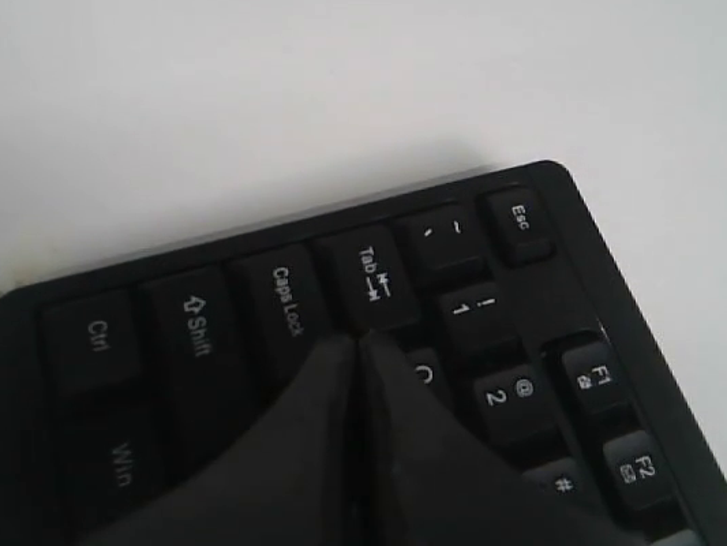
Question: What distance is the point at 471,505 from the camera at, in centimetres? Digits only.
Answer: 6.5

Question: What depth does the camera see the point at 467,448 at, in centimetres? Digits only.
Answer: 7.9

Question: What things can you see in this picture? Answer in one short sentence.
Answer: A black keyboard on a white surface, with dark gripper fingers at the bottom edge.

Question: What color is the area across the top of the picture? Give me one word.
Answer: White

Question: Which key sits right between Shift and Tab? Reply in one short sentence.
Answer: The Caps Lock key is between Shift and Tab.

